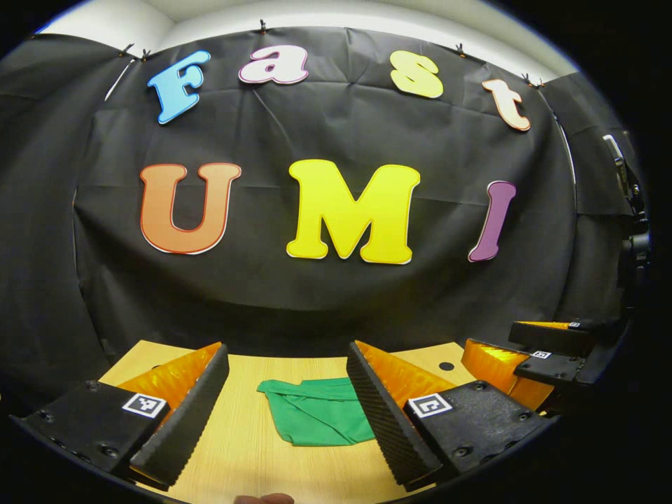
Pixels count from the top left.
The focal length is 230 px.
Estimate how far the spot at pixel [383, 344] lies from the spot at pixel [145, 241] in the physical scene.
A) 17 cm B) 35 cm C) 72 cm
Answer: C
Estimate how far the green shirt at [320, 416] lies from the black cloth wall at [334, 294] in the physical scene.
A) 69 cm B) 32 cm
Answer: B
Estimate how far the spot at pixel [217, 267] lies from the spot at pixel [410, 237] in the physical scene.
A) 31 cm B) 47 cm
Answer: B
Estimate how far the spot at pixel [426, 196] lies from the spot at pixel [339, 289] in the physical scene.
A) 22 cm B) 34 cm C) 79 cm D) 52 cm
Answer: B
